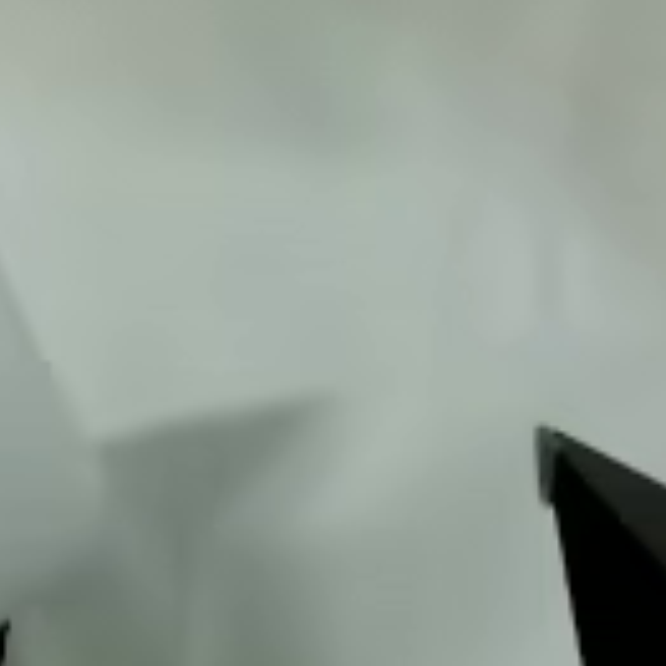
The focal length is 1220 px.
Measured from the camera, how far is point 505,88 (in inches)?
7.14

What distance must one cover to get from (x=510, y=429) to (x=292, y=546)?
46 mm

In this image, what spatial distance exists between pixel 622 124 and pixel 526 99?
0.073 feet

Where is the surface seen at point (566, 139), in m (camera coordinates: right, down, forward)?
(0.037, -0.030, 0.194)

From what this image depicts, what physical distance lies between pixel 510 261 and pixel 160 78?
0.244ft

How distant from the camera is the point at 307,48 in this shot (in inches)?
6.31

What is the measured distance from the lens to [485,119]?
7.19 inches

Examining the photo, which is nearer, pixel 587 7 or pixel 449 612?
pixel 587 7

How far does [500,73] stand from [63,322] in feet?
0.239

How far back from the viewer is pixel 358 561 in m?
0.229

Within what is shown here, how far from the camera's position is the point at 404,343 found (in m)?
0.201

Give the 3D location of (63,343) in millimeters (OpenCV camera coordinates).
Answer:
(-37, 1, 167)

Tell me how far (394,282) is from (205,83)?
1.99 inches

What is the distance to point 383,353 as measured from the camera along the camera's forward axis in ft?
0.655

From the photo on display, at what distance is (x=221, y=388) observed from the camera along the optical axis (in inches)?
7.36

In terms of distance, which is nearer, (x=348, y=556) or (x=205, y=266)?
(x=205, y=266)

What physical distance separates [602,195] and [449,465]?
5.6 cm

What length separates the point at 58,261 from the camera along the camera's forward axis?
160 mm

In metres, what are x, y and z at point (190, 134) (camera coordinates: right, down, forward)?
(-0.019, -0.026, 0.159)

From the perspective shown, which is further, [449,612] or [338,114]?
[449,612]

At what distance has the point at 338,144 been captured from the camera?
6.76 inches
